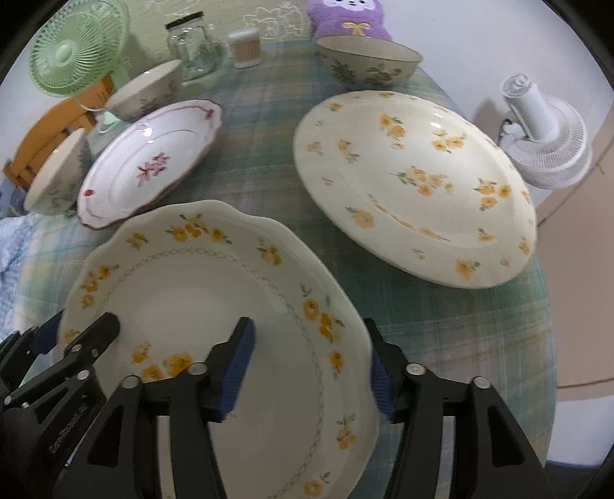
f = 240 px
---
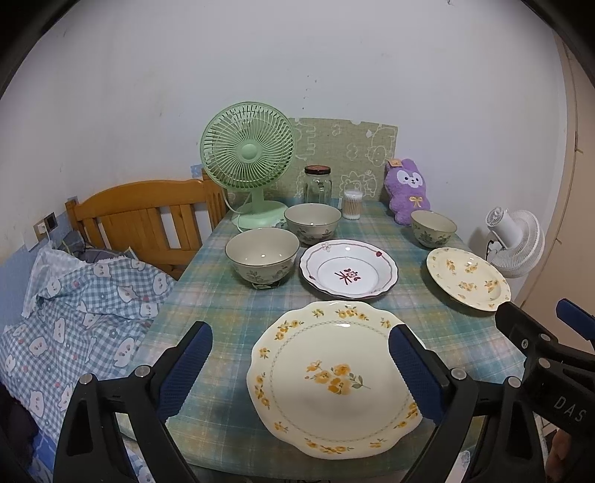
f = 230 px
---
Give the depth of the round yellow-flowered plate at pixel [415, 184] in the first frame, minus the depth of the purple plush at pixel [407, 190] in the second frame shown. -42.6 centimetres
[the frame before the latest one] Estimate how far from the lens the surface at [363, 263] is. 14.6 centimetres
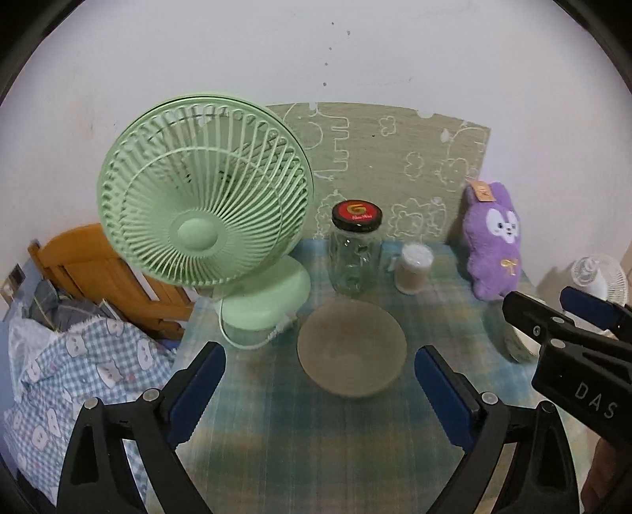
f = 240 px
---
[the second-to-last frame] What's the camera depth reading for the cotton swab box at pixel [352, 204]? 61.3 centimetres
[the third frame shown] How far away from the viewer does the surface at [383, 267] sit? 44.3 centimetres
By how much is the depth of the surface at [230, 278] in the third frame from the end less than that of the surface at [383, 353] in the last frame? 14.4 centimetres
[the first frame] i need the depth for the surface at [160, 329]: 12.1 centimetres
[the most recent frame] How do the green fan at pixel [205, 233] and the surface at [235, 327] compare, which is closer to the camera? the green fan at pixel [205, 233]
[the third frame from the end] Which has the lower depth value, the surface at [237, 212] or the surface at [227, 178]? the surface at [237, 212]
